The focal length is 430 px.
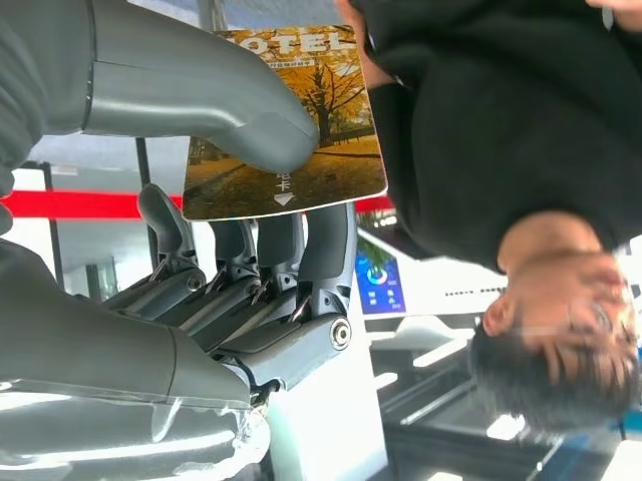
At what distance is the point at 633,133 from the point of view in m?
0.557

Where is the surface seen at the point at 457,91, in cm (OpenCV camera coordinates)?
(19.3, -21.0, 61.6)

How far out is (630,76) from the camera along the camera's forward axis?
548mm

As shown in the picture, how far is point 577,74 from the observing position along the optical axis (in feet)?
1.842

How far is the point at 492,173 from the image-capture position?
1.997 ft

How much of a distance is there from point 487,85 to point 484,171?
4.61 inches

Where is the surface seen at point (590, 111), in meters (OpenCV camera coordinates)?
(0.346, -0.166, 0.564)

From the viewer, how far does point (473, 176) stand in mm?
623

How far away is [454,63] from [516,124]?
0.122m

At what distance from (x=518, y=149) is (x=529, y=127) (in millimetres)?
31

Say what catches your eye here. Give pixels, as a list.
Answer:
- card (345,112)

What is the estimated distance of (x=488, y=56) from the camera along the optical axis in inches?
23.57

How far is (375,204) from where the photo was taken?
1232 millimetres

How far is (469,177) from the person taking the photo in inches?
24.64
